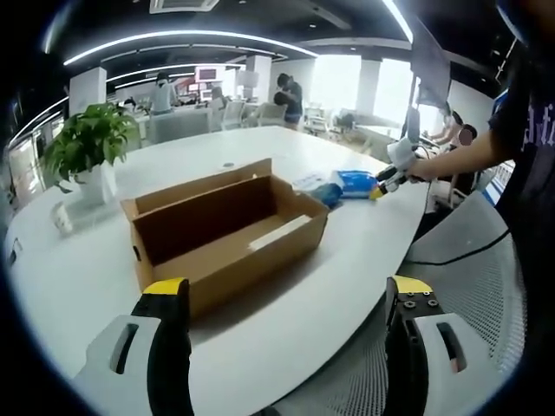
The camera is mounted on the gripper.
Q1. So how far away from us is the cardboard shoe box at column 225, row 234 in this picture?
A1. 34.5cm

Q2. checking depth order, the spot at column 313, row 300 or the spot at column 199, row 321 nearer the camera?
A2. The spot at column 199, row 321

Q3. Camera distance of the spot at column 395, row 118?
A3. 384.9cm

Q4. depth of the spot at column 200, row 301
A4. 18.5cm

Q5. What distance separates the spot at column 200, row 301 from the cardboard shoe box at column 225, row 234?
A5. 17.1cm

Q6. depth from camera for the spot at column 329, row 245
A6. 35.0cm

